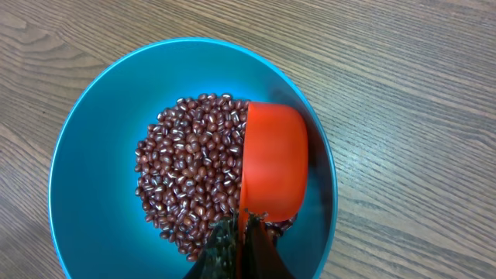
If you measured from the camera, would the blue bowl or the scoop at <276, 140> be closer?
The scoop

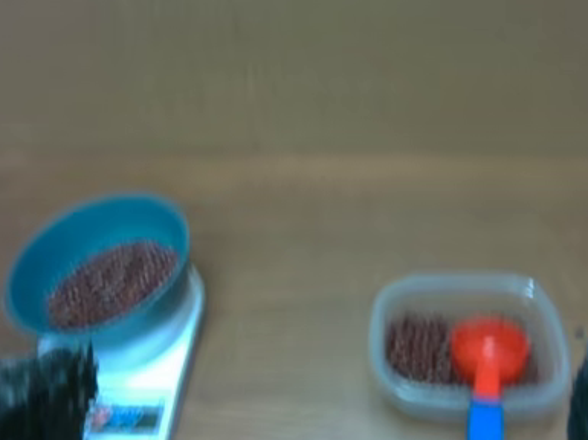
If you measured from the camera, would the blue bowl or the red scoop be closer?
The red scoop

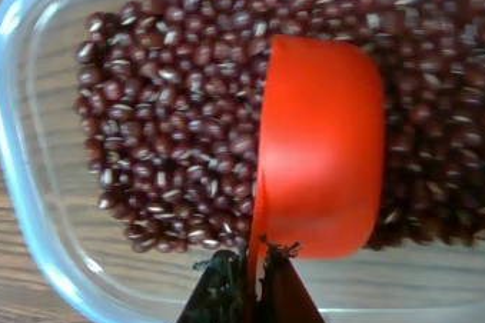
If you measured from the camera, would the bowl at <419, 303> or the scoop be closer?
The scoop

